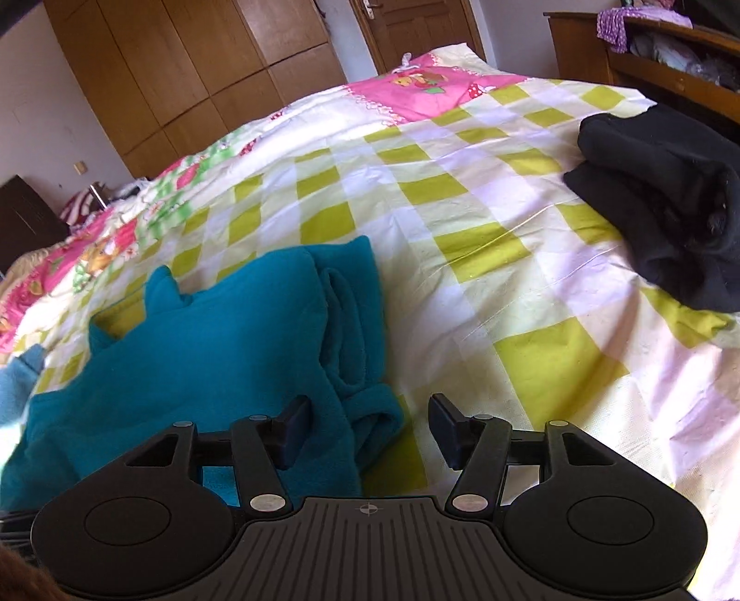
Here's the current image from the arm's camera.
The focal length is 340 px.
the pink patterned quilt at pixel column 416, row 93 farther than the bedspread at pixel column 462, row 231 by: 0.247 m
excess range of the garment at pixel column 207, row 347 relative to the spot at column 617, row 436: 0.084 m
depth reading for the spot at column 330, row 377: 0.151 m
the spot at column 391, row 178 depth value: 0.342 m
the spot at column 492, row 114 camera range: 0.418 m
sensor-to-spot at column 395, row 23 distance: 1.887 m
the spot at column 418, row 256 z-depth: 0.243 m
